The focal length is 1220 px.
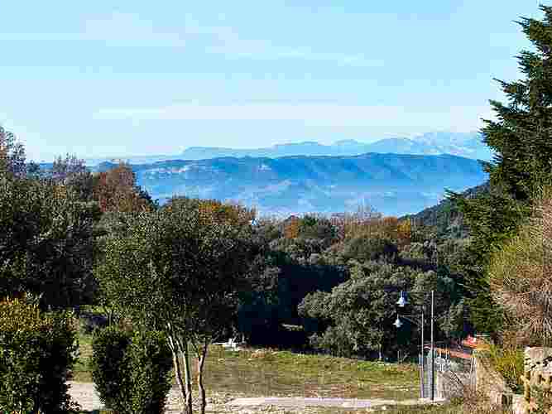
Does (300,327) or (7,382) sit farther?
(300,327)

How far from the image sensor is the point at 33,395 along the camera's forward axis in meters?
19.2

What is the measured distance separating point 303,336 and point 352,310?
7142mm

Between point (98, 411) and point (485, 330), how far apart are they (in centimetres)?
1121

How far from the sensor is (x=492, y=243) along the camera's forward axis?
111ft

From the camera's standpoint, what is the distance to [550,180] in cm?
3020

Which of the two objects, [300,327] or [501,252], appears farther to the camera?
[300,327]

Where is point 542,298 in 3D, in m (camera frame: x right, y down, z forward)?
(5.29, 1.83, 23.91)

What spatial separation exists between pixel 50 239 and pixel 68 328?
8671 millimetres

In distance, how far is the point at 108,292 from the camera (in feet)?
96.5

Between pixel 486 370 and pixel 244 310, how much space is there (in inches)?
1617

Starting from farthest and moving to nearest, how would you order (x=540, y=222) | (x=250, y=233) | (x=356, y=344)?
(x=356, y=344), (x=250, y=233), (x=540, y=222)

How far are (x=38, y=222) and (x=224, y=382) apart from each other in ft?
51.6

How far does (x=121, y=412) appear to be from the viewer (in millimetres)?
26843

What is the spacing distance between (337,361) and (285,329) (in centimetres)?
2124

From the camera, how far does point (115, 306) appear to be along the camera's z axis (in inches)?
1156

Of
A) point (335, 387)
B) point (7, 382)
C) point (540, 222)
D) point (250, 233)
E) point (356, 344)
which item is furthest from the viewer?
point (356, 344)

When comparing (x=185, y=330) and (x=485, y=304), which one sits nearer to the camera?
(x=185, y=330)

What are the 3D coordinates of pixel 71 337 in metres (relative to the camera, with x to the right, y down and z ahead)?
(-3.19, 2.07, 20.01)

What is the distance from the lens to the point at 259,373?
150 ft

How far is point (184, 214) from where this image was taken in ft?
96.7

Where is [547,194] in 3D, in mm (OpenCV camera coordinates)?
(6094, -272, 27034)

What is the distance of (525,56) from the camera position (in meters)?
33.5
